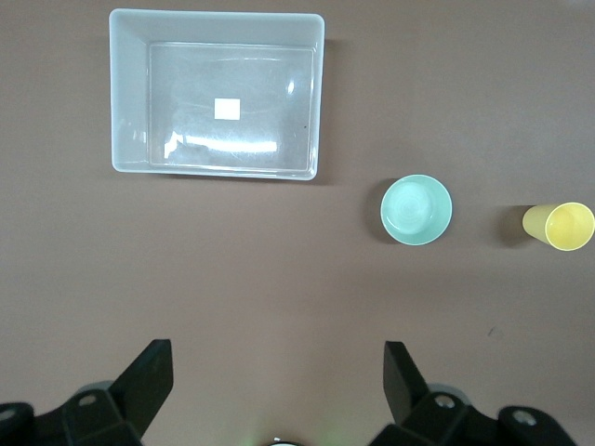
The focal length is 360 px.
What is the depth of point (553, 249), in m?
0.651
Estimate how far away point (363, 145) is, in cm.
63.8
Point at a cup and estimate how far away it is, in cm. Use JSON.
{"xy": [564, 227], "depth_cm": 58.5}
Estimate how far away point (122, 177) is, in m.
0.660
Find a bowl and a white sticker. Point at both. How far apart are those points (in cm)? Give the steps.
Bowl: at (416, 208), depth ≈ 64.6 cm
White sticker: at (226, 107), depth ≈ 63.6 cm
Offset across the image ≈ 38.3 cm
Depth offset = 64.6 − 63.6 = 1.0 cm
Distance = √(offset across the image² + depth offset²) = √(38.3² + 1.0²) = 38.3 cm
